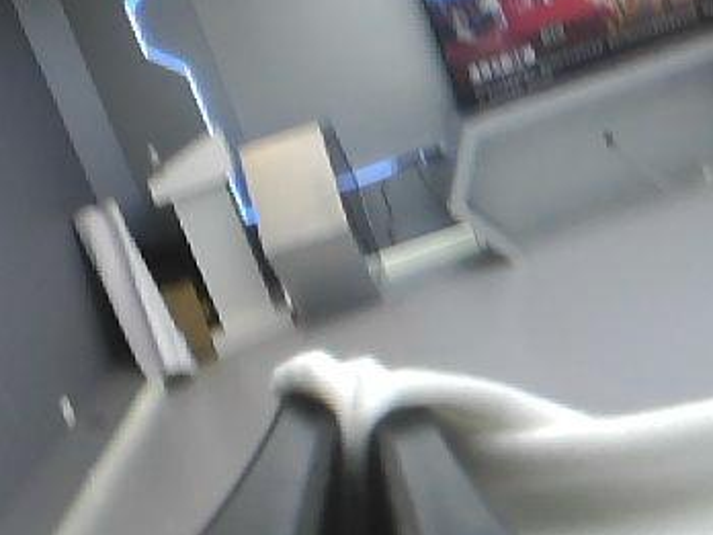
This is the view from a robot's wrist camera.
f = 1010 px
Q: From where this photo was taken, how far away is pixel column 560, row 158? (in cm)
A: 377.1 centimeters
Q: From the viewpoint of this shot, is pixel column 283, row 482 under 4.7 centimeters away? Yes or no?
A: No
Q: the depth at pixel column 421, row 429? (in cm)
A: 10.5 centimeters
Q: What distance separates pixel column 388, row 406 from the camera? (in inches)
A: 4.4 inches
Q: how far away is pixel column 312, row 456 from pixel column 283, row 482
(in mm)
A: 6 millimeters
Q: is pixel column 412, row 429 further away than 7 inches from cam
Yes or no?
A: No
